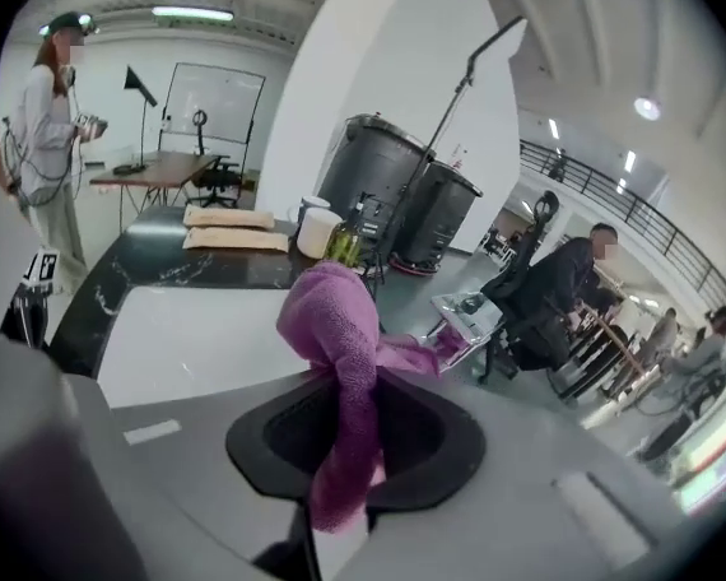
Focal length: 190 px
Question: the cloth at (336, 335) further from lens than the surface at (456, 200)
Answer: no

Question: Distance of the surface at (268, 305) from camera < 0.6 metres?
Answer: yes

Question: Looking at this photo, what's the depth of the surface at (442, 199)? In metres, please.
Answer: 1.5 metres

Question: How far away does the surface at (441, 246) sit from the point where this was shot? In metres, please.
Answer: 1.9 metres

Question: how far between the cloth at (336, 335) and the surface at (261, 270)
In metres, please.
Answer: 0.3 metres

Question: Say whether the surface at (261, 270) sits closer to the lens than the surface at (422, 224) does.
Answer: yes

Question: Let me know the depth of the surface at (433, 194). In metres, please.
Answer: 1.5 metres

